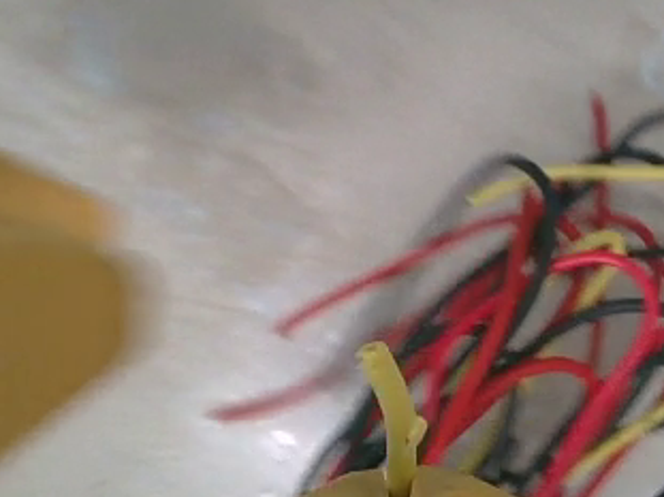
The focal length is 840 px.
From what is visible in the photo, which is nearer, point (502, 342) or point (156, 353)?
point (502, 342)

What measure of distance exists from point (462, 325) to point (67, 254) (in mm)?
146

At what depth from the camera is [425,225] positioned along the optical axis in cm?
26.1

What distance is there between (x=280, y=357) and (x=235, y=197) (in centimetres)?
5.5

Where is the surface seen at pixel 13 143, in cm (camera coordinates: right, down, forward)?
(-11.8, -3.9, 32.1)

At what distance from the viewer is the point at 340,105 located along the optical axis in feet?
0.892

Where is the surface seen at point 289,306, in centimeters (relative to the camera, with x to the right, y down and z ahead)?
(-1.4, 1.9, 27.9)

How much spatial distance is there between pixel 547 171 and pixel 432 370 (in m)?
0.067

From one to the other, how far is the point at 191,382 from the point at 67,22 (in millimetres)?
139

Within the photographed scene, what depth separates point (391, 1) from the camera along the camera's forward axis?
0.869ft

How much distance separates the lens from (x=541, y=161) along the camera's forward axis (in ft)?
0.812

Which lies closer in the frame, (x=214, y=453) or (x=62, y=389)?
(x=62, y=389)

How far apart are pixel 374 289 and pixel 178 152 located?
0.280 feet

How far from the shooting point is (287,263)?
27.9cm

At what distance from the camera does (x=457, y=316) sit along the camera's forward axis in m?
0.248

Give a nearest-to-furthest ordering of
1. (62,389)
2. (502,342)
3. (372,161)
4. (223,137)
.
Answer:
(62,389)
(502,342)
(372,161)
(223,137)

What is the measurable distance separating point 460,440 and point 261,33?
0.484ft

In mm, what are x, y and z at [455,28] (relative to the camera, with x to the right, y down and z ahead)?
(39, -68, 257)

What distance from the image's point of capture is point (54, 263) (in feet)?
0.377

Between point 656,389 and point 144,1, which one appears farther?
point 144,1

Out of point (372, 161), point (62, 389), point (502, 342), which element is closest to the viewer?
point (62, 389)

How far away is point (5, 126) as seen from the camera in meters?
0.323

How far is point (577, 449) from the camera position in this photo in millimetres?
230
